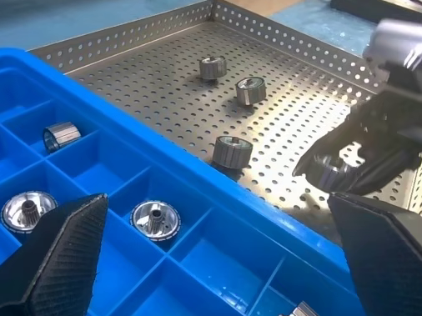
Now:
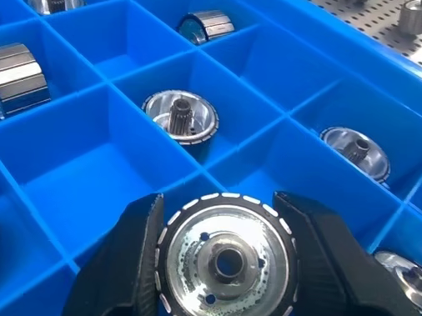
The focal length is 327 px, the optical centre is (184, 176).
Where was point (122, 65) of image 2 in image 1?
[0, 170]
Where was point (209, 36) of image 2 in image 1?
[60, 144]
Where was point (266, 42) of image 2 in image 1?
[104, 142]
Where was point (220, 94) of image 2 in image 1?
[63, 189]
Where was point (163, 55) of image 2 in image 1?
[26, 162]
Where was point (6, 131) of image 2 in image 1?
out of view
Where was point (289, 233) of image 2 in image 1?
hidden
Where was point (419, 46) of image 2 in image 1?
[260, 109]
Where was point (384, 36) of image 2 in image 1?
[232, 105]
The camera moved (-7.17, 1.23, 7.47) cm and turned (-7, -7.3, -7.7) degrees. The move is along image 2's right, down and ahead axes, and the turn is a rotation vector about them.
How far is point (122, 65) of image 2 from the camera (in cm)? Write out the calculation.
In image 1: (0, 170)
Lens distortion: small
With the camera's turn undone = (0, 170) rotated by (7, 7.3, 7.7) degrees = (54, 110)
Disparity in x = 54 - 122 = -68 px
Pixels from centre = 54 - 184 = -130 px
Depth = (focal length * move right - pixels from centre * move ahead) / disparity = (327 * (-7.17) - (-130) * 7.47) / (-68) = (-2344.59 - (-971.1)) / (-68) = -1373.49 / (-68) = 20.2 cm
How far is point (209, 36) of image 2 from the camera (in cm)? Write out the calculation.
In image 1: (60, 144)
Lens distortion: small
With the camera's turn undone = (60, 144) rotated by (7, 7.3, 7.7) degrees = (111, 92)
Disparity in x = 111 - 209 = -98 px
Pixels from centre = 111 - 184 = -73 px
Depth = (focal length * move right - pixels from centre * move ahead) / disparity = (327 * (-7.17) - (-73) * 7.47) / (-98) = (-2344.59 - (-545.31)) / (-98) = -1799.28 / (-98) = 18.4 cm
